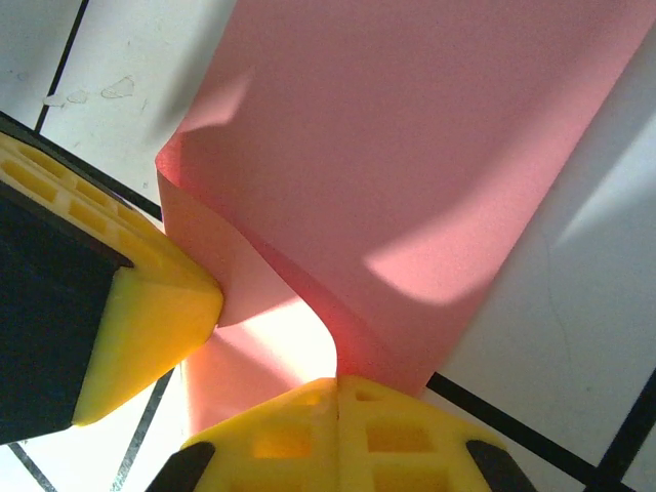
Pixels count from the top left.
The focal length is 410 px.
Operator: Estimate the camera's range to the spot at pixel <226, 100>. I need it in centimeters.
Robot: Roughly 11.7 centimeters from the viewpoint.
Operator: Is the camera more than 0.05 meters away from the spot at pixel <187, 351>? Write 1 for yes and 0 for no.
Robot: 1
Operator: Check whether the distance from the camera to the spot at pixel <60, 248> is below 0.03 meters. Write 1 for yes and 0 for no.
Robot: 0
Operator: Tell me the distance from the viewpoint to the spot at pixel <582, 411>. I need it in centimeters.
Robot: Estimated at 7.6 centimeters.
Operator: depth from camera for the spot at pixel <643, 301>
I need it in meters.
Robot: Approximately 0.074 meters.
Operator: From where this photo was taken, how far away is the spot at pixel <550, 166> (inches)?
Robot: Roughly 3.2 inches from the viewpoint.
